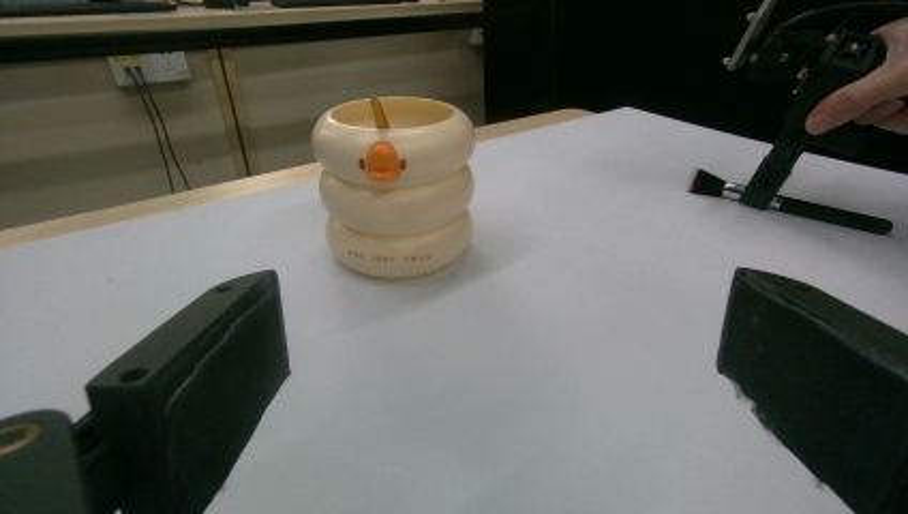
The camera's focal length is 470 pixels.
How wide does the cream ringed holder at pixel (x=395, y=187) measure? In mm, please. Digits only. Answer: 96
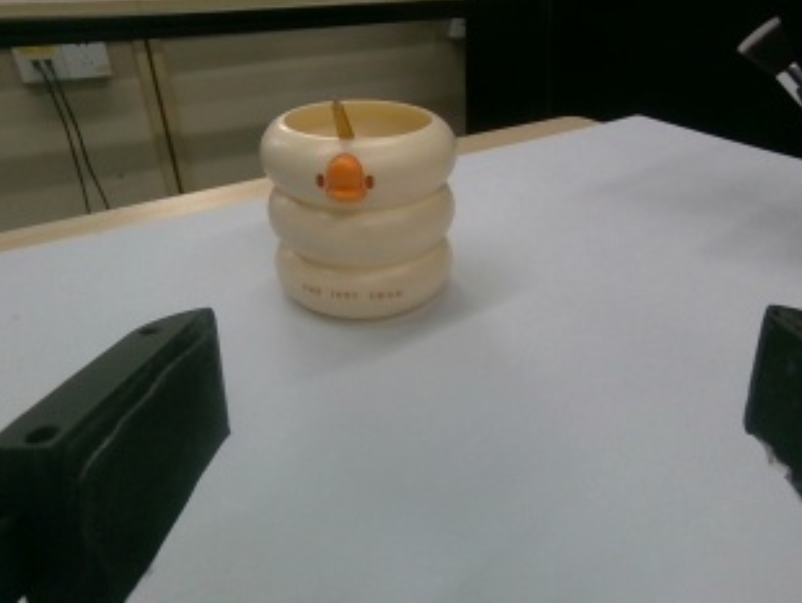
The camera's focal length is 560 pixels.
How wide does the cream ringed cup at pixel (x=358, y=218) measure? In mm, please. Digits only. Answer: 96
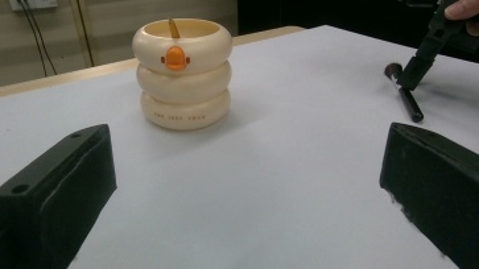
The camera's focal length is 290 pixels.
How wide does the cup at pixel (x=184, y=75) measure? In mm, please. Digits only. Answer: 96
